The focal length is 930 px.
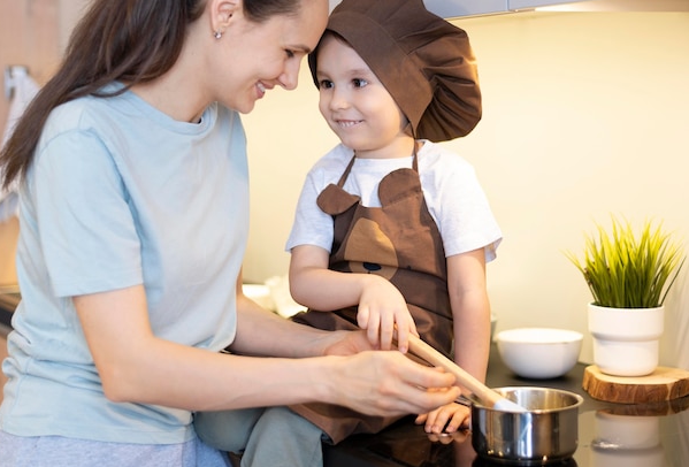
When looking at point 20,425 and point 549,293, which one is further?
point 549,293

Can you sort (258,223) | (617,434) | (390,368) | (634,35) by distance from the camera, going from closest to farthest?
(390,368) < (617,434) < (634,35) < (258,223)

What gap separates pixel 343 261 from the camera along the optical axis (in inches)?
53.7

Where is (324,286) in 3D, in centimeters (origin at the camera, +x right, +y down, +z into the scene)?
(-3, 7, 131)

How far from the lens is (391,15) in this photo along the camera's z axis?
131cm

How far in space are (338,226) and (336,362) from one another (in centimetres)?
35

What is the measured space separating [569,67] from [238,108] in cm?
68

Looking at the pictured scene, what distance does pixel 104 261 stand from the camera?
102 cm

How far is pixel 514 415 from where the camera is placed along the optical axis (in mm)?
1044

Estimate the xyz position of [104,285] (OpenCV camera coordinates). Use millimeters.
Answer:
(-260, 57, 1010)

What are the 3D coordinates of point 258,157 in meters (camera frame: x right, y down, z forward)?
(-0.22, -0.19, 2.38)

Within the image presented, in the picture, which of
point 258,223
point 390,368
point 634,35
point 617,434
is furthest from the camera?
point 258,223

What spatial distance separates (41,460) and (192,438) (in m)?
0.21

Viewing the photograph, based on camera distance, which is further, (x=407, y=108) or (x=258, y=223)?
(x=258, y=223)

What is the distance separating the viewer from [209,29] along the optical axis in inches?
43.7

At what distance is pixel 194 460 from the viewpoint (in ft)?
4.05

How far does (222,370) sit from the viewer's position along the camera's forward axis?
41.0 inches

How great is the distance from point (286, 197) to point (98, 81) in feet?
3.89

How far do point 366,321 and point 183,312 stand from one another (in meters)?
0.23

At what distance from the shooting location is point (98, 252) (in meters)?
1.02

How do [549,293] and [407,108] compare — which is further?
[549,293]

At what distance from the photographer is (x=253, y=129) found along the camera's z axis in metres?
2.39

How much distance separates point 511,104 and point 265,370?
862 millimetres
